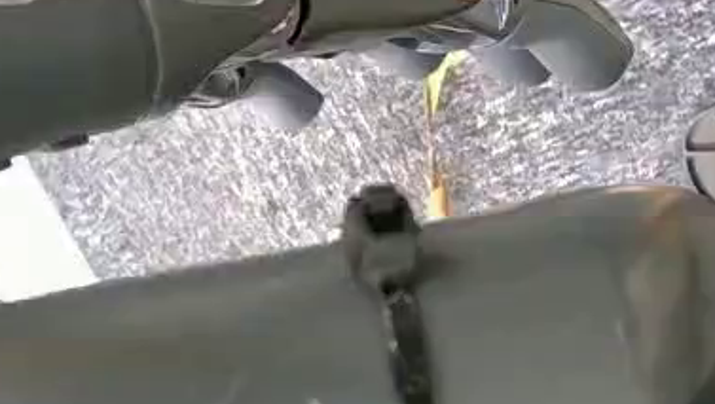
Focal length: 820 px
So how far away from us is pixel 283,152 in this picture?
878 millimetres from the camera.
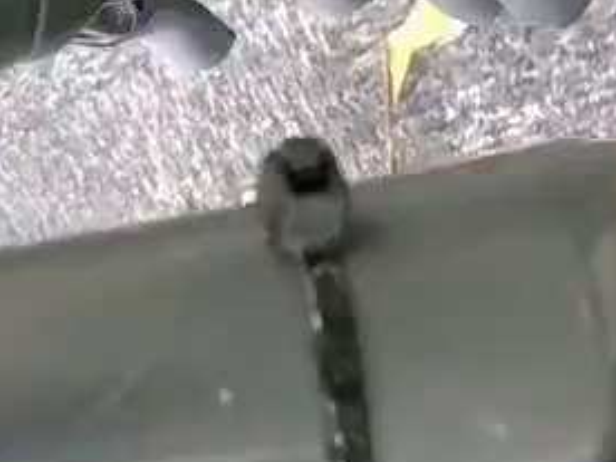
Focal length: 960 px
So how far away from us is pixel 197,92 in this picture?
845 millimetres from the camera.
